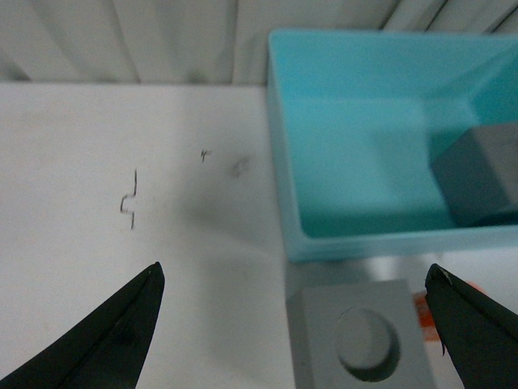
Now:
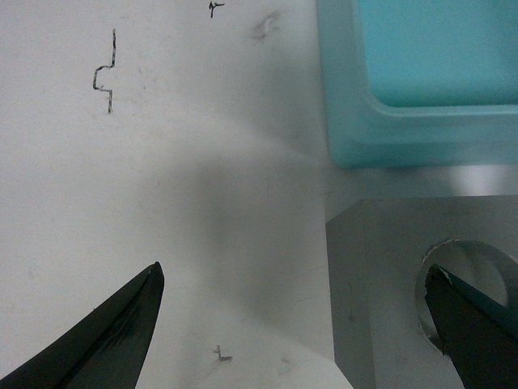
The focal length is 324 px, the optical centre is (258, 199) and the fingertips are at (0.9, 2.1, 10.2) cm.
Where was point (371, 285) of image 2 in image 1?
[310, 338]
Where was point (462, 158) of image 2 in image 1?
[372, 254]
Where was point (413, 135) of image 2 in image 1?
[332, 249]
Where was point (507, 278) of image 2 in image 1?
[389, 329]
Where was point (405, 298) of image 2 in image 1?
[330, 345]
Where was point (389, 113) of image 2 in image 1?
[315, 242]
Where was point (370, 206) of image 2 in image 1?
[308, 292]
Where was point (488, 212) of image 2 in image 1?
[376, 291]
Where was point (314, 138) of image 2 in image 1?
[275, 243]
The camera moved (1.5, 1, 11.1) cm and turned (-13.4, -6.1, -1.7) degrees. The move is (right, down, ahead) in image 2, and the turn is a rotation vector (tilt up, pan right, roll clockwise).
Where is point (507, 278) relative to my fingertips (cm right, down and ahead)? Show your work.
In image 1: (389, 329)
Lens distortion: small
With the camera's turn undone = (389, 329) rotated by (13.4, 6.1, 1.7) degrees = (418, 255)
Parallax in x = 418 − 507 = -89 px
Pixels from centre = 418 − 258 = 160 px
Depth = (focal length × move right − pixels from centre × move ahead) ÷ parallax = (324 × 1.5 − 160 × 11.1) ÷ (-89) = (486 − 1776) ÷ (-89) = -1290 ÷ (-89) = 14.5 cm
Right of the camera ≈ 11.3 cm
Down from the camera ≈ 3.6 cm
Offset = (right, down, depth) − fingertips = (11.3, 3.6, 14.5) − (0.9, 2.1, 10.2) = (10.4, 1.5, 4.3) cm
If I closed now, would that point be between the fingertips? no
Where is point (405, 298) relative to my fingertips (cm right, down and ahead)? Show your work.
In image 1: (330, 345)
Lens distortion: small
With the camera's turn undone = (330, 345) rotated by (13.4, 6.1, 1.7) degrees = (357, 266)
Parallax in x = 357 − 405 = -48 px
Pixels from centre = 357 − 258 = 99 px
Depth = (focal length × move right − pixels from centre × move ahead) ÷ parallax = (324 × 1.5 − 99 × 11.1) ÷ (-48) = (486 − 1098.9) ÷ (-48) = -612.9 ÷ (-48) = 12.8 cm
Right of the camera = (x − centre x) × depth ÷ focal length = (405 − 258) × 12.8 ÷ 324 = 5.8 cm
Down from the camera = (y − centre y) × depth ÷ focal length = (298 − 199) × 12.8 ÷ 324 = 3.9 cm
Offset = (right, down, depth) − fingertips = (5.8, 3.9, 12.8) − (0.9, 2.1, 10.2) = (4.9, 1.8, 2.6) cm
If I closed now, would that point be between the fingertips? no
